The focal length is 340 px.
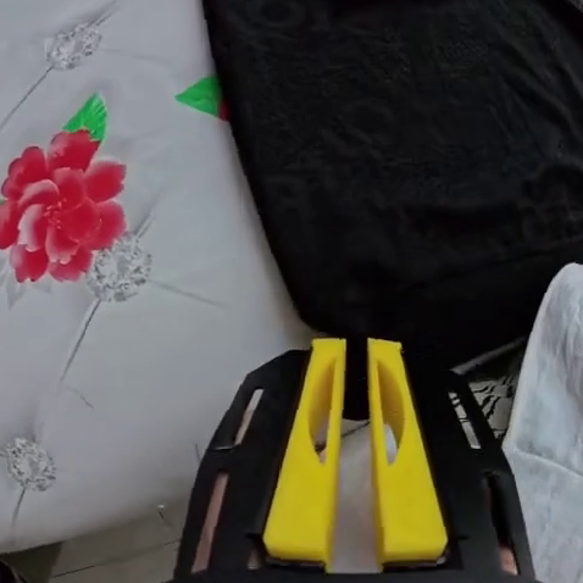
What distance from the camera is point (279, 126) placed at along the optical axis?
202mm

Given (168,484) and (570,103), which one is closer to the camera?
(168,484)

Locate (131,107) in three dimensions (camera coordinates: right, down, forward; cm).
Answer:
(-10.3, -11.4, 19.1)

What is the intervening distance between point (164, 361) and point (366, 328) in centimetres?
12.5

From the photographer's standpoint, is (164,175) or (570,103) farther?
(570,103)

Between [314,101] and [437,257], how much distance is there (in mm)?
134

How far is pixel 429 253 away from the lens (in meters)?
0.222

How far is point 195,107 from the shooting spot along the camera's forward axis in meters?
0.198

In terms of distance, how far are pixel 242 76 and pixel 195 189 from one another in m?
0.077

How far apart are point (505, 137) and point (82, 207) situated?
313 millimetres

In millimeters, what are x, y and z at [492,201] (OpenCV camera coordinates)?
(152, -75, 233)

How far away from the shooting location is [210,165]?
0.200m

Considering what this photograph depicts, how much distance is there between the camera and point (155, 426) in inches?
7.49

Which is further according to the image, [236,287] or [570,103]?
[570,103]

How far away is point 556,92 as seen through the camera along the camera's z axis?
25.0cm

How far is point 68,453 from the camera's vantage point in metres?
0.178

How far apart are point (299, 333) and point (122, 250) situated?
4.55 inches

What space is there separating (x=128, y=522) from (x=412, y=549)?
0.735 ft

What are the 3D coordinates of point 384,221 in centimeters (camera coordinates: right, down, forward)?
(5.9, -4.7, 21.6)

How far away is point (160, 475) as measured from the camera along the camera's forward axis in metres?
0.191

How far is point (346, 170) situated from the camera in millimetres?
213
